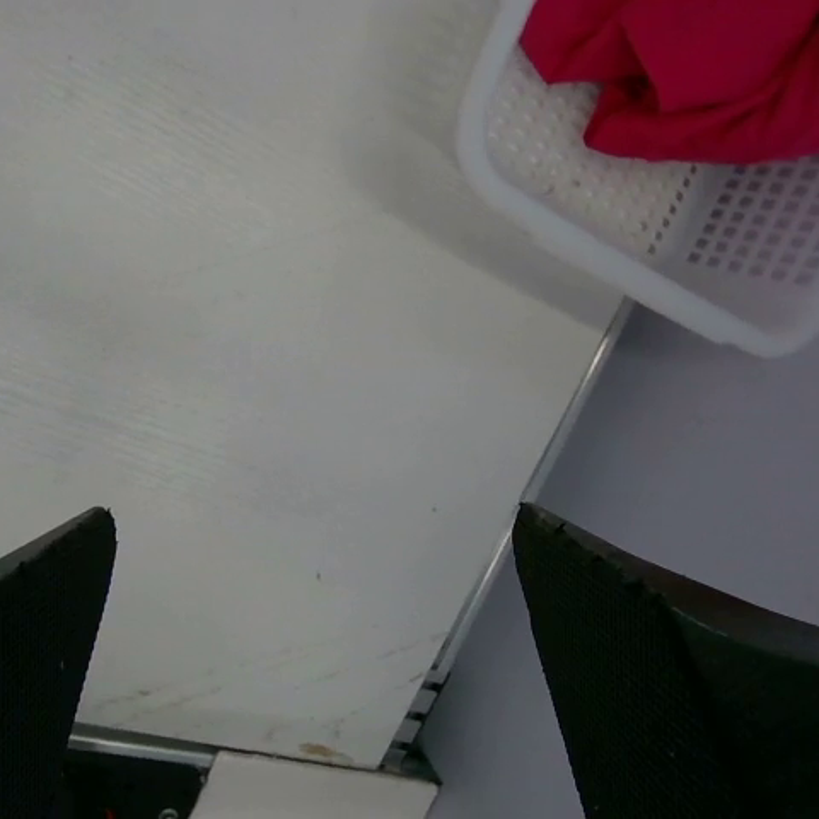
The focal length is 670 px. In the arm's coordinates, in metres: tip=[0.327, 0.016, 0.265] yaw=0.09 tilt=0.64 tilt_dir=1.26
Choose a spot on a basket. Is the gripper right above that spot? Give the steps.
Basket: pixel (737, 251)
Going straight down, the gripper lands at: (192, 324)
Offset right in the image ≈ 0.342 m
Offset up in the image ≈ 0.040 m
Image right, in the arm's axes = (cos(yaw), sin(yaw)) = (cos(0.09), sin(0.09)) = (0.996, 0.090)
Image up, in the arm's axes = (-sin(yaw), cos(yaw)) = (-0.090, 0.996)
Move = offset right × image right + offset up × image up = 0.342 × (0.996, 0.090) + 0.040 × (-0.090, 0.996) = (0.337, 0.071) m
Target = tip + move = (0.327, 0.016) + (0.337, 0.071) = (0.664, 0.087) m
Length of the move = √(0.337² + 0.071²) = 0.344 m
Lined up (within 0.02 m)? 0.344 ≥ 0.02, so no
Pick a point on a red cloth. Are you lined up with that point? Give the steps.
Red cloth: pixel (714, 81)
Going straight down, the gripper lands at: (192, 324)
Offset right in the image ≈ 0.272 m
Offset up in the image ≈ 0.131 m
Image right, in the arm's axes = (cos(yaw), sin(yaw)) = (cos(0.09), sin(0.09)) = (0.996, 0.090)
Image up, in the arm's axes = (-sin(yaw), cos(yaw)) = (-0.090, 0.996)
Move = offset right × image right + offset up × image up = 0.272 × (0.996, 0.090) + 0.131 × (-0.090, 0.996) = (0.259, 0.155) m
Target = tip + move = (0.327, 0.016) + (0.259, 0.155) = (0.586, 0.171) m
Length of the move = √(0.259² + 0.155²) = 0.302 m
Lined up (within 0.02 m)? 0.302 ≥ 0.02, so no
